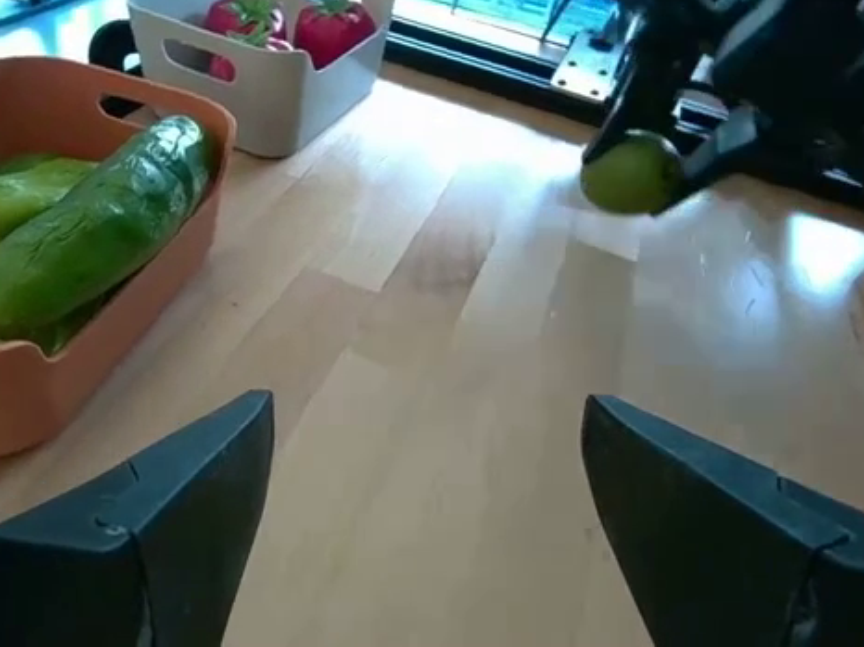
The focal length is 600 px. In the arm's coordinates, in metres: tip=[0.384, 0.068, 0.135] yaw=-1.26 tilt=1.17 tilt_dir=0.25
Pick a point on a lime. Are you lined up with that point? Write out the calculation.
Lime: pixel (631, 171)
Where the gripper would land if it went straight down: below the image
Gap right in the image ≈ 0.153 m
Gap up in the image ≈ 0.245 m
Image right, in the arm's axes = (cos(yaw), sin(yaw)) = (cos(-1.26), sin(-1.26)) = (0.306, -0.952)
Image up, in the arm's axes = (-sin(yaw), cos(yaw)) = (0.952, 0.306)
Move = gap right * image right + gap up * image up = 0.153 * (0.306, -0.952) + 0.245 * (0.952, 0.306) = (0.280, -0.071) m
Target = tip + move = (0.384, 0.068) + (0.280, -0.071) = (0.664, -0.003) m
Distance to move = sqrt(0.280^2 + (-0.071)^2) = 0.289 m
Lined up (within 0.02 m)? 0.289 >= 0.02, so no
